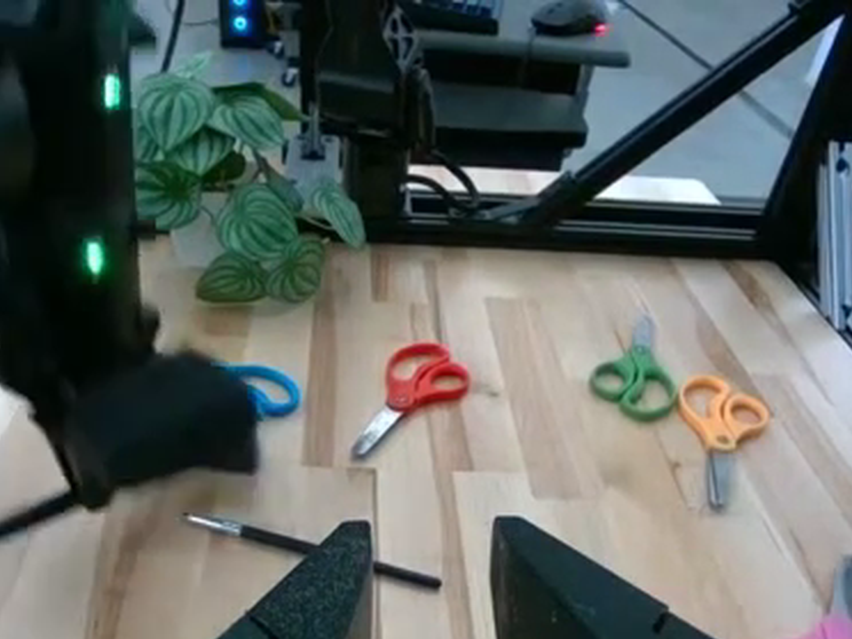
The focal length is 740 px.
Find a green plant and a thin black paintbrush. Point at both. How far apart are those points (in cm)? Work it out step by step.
Green plant: at (207, 127), depth ≈ 51.2 cm
Thin black paintbrush: at (223, 525), depth ≈ 38.5 cm
Offset in the image plane ≈ 26.0 cm
Depth offset = 51.2 - 38.5 = 12.7 cm
Distance = √(offset in the image plane² + depth offset²) = √(26.0² + 12.7²) = 28.9 cm
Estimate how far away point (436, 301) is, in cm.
57.3
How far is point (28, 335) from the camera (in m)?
0.274
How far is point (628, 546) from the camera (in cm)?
39.1
